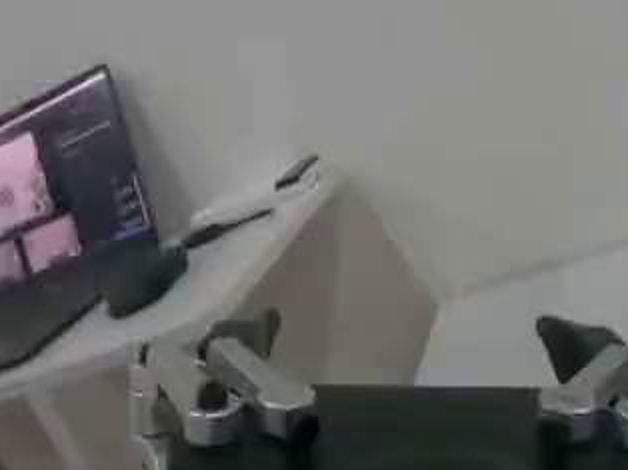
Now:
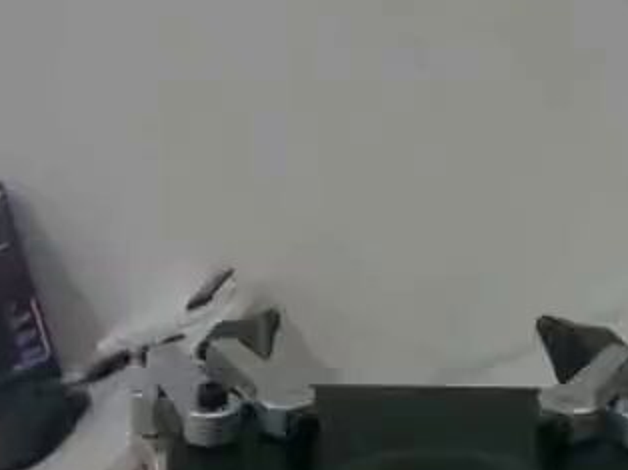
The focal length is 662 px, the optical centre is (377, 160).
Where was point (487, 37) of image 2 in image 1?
out of view
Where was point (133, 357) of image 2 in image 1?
[223, 230]
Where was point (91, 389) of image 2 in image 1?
[187, 253]
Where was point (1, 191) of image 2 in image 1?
[105, 71]
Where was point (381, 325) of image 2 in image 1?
[458, 216]
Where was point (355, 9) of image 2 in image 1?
out of view
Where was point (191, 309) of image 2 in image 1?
[279, 187]
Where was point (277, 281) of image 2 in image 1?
[363, 168]
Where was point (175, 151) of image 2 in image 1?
[267, 38]
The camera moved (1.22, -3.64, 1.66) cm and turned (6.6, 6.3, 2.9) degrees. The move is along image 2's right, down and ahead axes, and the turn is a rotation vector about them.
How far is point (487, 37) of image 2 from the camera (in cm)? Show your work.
In image 1: out of view, so can't triangulate
Depth ≈ 70.0 cm
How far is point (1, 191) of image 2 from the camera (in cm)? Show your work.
In image 1: (105, 71)
Lens distortion: small
With the camera's turn undone = (105, 71) rotated by (-6.6, -6.3, -2.9) degrees = (16, 161)
Shift in y = 161 − 191 = -30 px
Pixels from centre = 161 − 160 = 1 px
Depth = (focal length × move down − pixels from centre × move ahead) / shift = (662 × (-3.64) − 1 × 1.66) / (-30) = (-2409.68 − 1.66) / (-30) = -2411.34 / (-30) = 80.4 cm
